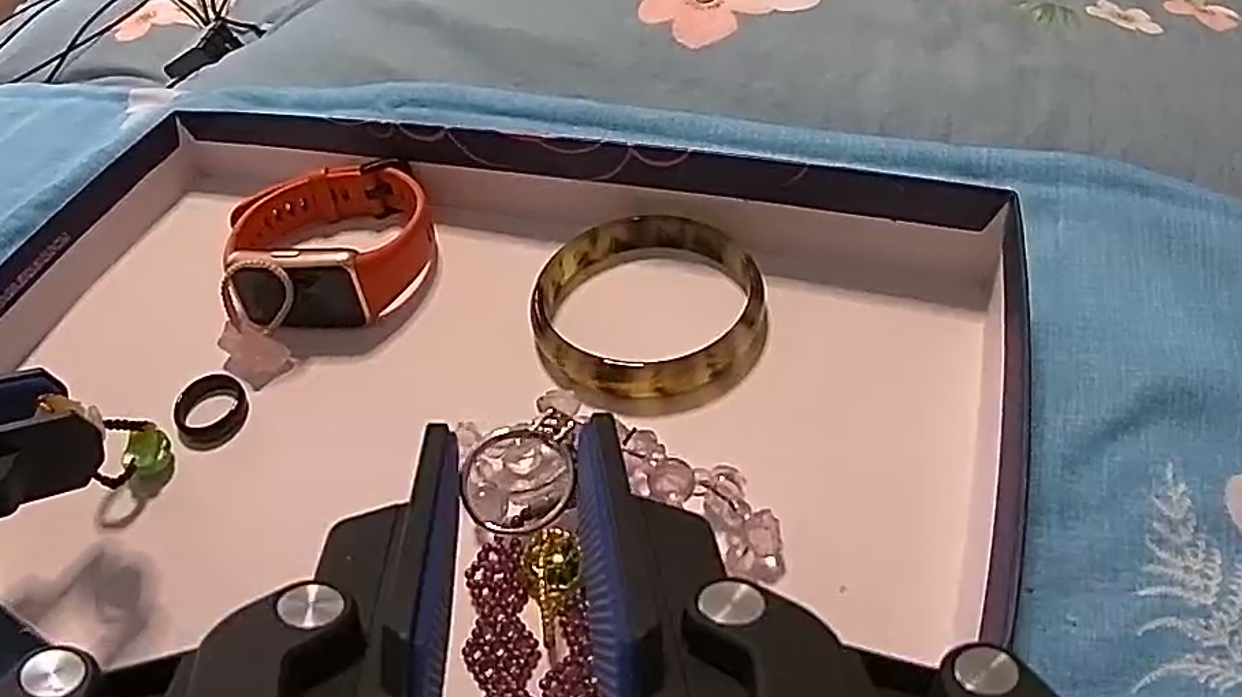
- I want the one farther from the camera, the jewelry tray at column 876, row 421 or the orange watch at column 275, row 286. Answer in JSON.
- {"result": "orange watch"}
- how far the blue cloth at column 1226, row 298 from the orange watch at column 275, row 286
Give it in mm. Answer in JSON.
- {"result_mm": 275}
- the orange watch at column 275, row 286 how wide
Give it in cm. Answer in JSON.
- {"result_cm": 6}
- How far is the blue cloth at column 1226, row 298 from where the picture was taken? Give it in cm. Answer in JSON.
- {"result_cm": 17}
